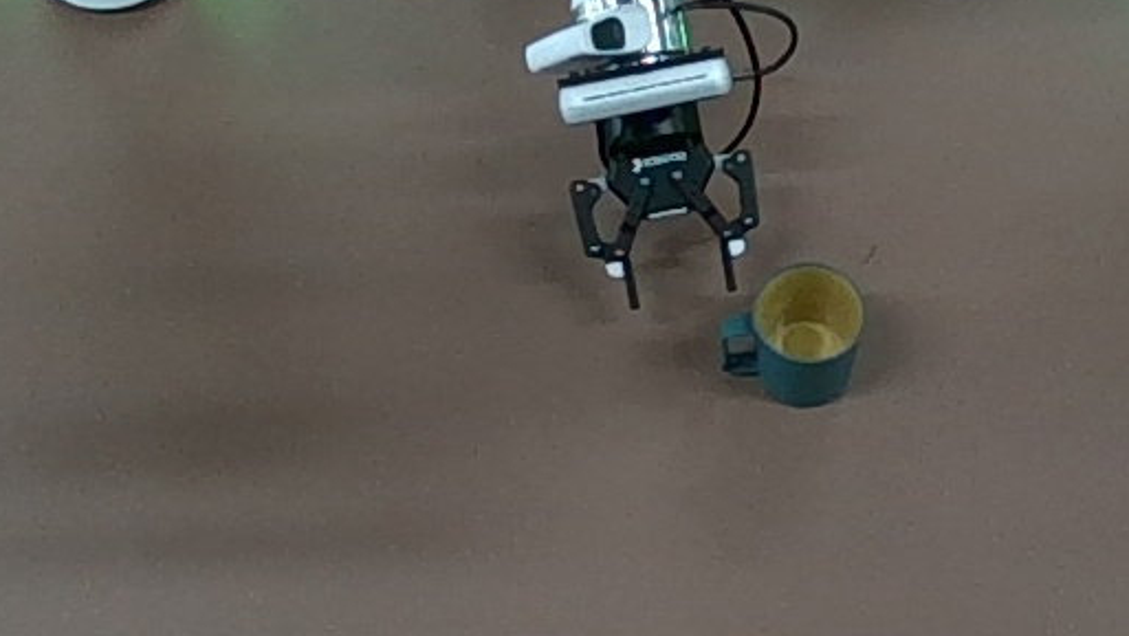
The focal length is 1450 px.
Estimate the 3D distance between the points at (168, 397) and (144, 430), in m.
0.033
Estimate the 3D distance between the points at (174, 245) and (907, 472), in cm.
63.3
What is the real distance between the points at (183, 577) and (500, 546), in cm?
24.4
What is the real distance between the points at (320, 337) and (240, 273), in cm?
9.0
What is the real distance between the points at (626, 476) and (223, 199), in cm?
42.7
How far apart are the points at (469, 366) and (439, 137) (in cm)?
21.7
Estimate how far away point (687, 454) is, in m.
1.137
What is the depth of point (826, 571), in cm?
110.1
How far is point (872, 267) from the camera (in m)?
1.193
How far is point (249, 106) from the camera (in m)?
1.255
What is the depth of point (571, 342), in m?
1.170
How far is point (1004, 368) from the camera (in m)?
1.161
